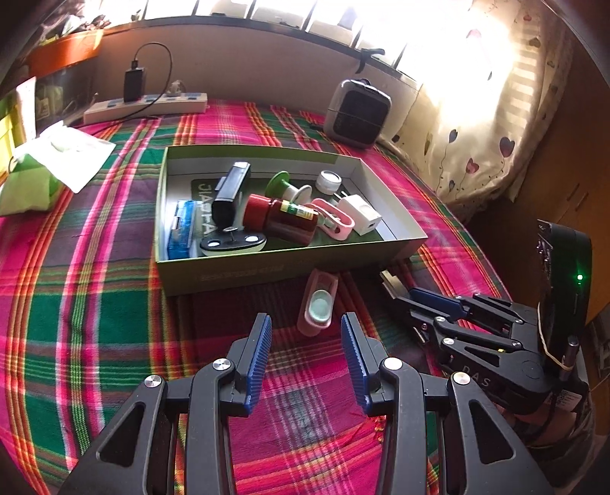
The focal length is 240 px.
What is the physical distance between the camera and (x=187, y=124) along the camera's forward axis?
0.300m

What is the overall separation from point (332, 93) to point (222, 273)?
60.7 cm

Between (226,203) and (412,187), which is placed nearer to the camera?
(226,203)

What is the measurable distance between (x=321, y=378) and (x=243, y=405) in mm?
83

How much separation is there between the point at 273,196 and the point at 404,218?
0.148m

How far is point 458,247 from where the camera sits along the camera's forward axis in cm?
31.9

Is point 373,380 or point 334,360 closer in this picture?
point 373,380

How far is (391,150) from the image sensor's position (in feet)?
1.760

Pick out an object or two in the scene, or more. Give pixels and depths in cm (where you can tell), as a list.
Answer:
- red-capped bottle [284,219]: 17.7 cm
- black adapter [134,85]
- green spool [284,186]: 20.8 cm
- pink clip [333,221]: 21.2 cm
- green-walled open box [267,273]: 15.5 cm
- curtain [507,114]

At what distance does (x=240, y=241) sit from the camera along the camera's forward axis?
15.5 cm

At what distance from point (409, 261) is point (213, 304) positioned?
205 millimetres

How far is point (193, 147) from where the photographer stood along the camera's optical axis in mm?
197

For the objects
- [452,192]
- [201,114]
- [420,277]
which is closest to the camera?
[420,277]

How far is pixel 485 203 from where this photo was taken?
77.4 cm

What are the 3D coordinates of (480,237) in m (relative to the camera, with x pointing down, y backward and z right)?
(-0.094, -0.831, 0.790)

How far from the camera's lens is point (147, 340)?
11.3cm

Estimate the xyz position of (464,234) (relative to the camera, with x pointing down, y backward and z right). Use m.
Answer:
(-0.046, -0.367, 0.302)

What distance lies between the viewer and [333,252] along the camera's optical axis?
0.167 m
